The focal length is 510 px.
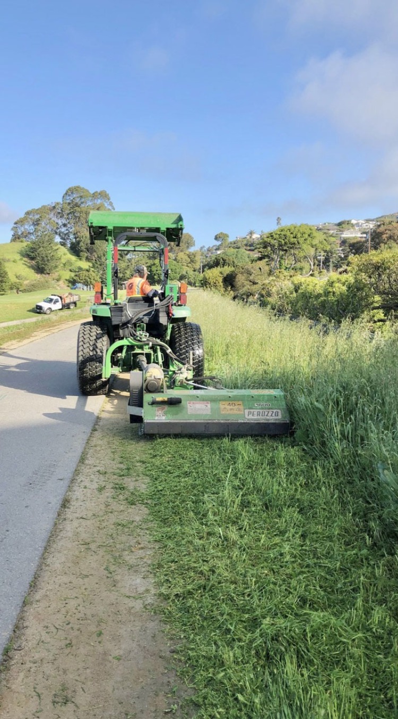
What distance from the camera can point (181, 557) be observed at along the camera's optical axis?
306 centimetres

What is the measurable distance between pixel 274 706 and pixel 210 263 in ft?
195

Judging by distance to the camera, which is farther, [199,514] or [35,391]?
[35,391]

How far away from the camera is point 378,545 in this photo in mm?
3115

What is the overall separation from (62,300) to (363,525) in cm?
3207

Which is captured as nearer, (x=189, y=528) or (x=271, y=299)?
(x=189, y=528)

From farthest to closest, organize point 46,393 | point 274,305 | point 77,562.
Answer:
point 274,305
point 46,393
point 77,562

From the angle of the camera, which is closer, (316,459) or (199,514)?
(199,514)

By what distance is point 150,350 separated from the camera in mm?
6785

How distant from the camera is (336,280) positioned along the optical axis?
14227 mm

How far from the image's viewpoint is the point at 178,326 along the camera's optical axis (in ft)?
25.4

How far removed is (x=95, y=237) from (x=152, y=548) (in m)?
5.71

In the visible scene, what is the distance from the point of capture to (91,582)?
2896 mm

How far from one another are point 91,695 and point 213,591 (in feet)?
2.62

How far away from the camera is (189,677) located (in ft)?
7.18

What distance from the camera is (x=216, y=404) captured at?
514 centimetres

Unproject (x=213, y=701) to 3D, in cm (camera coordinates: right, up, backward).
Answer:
(6, -135, -204)

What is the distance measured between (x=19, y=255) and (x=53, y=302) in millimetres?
49562

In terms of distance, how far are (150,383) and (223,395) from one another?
770 mm

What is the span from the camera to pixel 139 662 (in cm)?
230

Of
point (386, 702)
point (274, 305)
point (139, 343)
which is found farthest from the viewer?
point (274, 305)

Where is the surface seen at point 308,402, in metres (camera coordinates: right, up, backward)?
(1.05, -0.42, -4.96)

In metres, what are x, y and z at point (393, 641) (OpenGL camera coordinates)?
(0.85, -1.23, -2.25)
